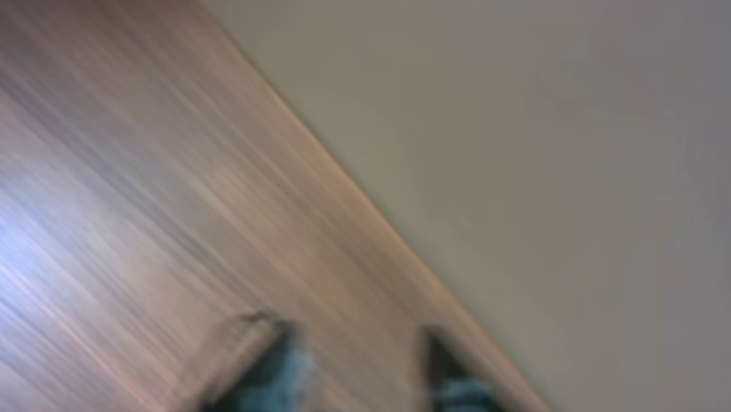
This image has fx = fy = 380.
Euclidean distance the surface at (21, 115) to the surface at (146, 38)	0.176 m
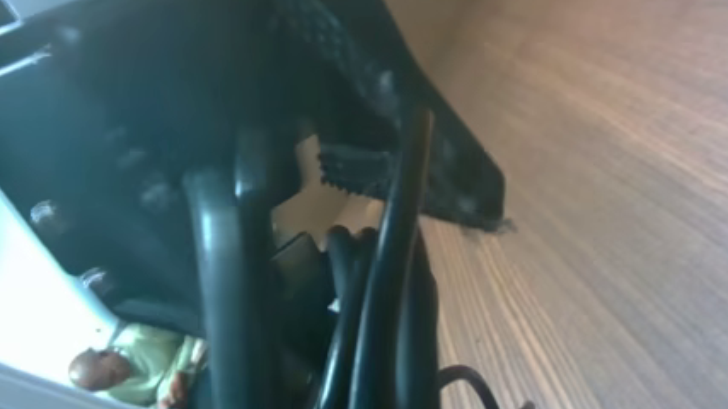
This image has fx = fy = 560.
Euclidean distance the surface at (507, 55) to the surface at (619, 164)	0.280 m
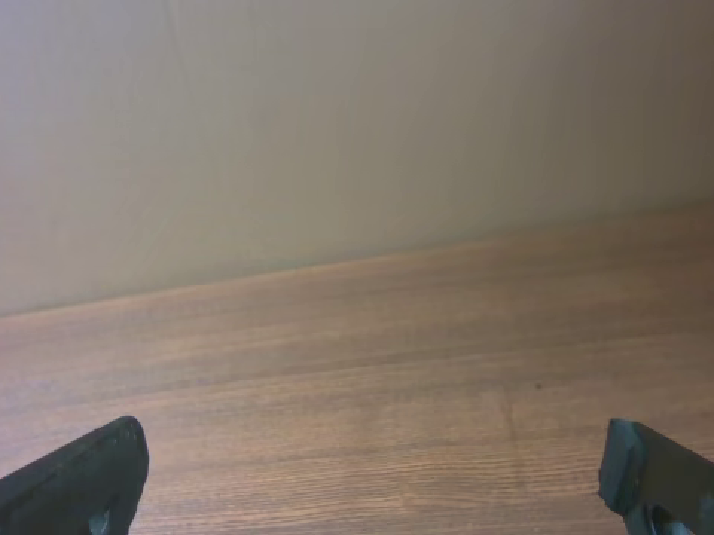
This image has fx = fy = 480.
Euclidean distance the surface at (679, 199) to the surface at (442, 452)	0.480 m
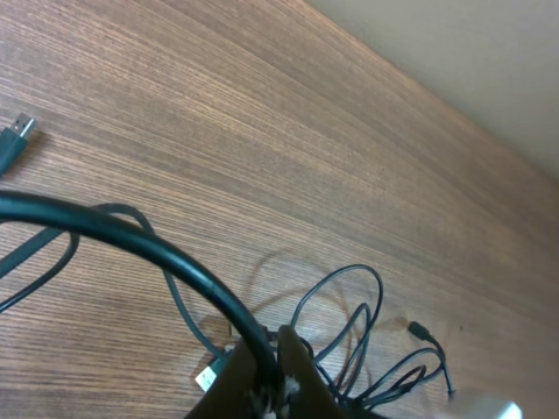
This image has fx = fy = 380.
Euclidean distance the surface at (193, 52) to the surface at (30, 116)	0.134 m
